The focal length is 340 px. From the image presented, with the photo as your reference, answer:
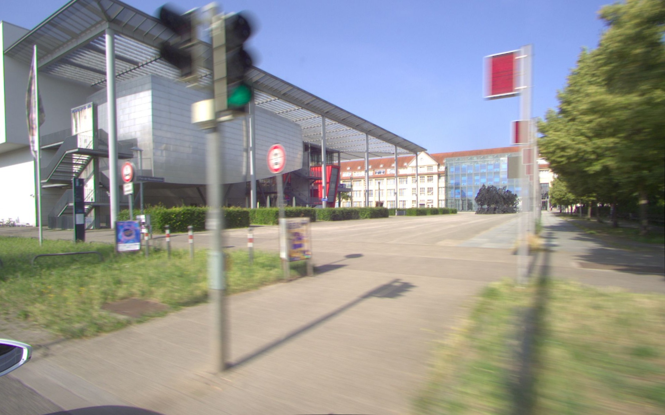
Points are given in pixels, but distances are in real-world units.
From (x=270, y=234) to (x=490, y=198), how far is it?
72.9 metres

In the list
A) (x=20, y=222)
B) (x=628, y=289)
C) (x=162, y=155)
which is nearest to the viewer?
(x=628, y=289)

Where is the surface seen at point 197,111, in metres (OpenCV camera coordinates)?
(-1.21, -0.88, 3.04)

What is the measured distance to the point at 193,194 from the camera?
5259 cm

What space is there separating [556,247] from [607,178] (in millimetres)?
6382

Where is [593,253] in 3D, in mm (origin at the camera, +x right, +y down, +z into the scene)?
(7446, 1086, 9705)

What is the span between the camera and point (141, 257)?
1001 cm

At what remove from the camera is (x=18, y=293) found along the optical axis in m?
6.03

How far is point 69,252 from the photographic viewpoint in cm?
1110

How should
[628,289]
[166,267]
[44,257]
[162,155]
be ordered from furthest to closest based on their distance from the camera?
[162,155], [44,257], [166,267], [628,289]

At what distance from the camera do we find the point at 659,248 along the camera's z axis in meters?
10.9

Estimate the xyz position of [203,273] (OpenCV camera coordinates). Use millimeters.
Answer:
(-2912, 1287, 7656)

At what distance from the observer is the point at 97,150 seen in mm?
28152

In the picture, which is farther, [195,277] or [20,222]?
[20,222]

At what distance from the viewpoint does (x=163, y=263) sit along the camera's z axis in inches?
361

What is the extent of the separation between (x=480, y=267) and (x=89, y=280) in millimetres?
8432

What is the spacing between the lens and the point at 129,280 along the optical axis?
6.76m

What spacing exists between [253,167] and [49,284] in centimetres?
3602

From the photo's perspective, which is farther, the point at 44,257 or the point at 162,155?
the point at 162,155

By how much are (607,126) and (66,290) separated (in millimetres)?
13058

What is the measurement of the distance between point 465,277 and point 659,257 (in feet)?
19.8

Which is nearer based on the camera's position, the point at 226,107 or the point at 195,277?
the point at 226,107

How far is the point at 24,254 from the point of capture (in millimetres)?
10698
